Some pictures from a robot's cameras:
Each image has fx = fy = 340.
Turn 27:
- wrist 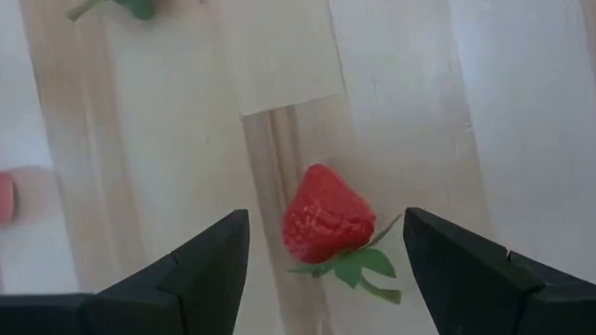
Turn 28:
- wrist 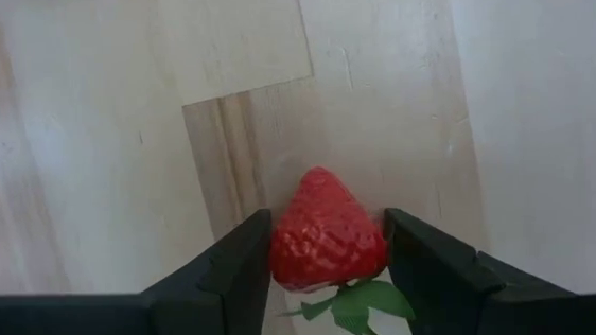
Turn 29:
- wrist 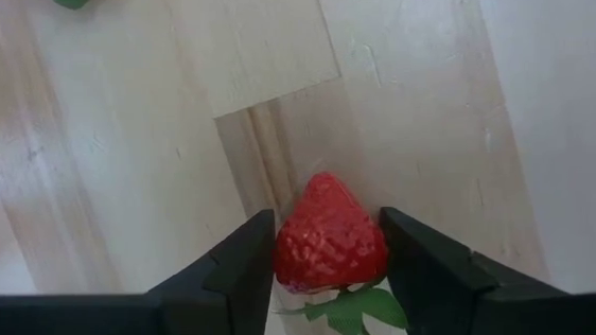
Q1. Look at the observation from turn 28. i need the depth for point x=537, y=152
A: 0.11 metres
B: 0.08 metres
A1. A

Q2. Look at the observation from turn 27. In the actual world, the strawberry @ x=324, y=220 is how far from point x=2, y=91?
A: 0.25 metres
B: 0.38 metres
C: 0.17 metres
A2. C

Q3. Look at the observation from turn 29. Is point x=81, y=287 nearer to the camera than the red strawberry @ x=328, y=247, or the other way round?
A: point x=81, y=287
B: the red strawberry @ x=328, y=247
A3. B

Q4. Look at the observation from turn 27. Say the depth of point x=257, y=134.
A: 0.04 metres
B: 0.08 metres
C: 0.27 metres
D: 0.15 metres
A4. D

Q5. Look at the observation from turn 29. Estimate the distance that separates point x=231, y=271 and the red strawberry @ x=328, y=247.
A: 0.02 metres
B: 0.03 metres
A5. B

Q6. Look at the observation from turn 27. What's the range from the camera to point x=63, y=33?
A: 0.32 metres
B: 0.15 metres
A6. B

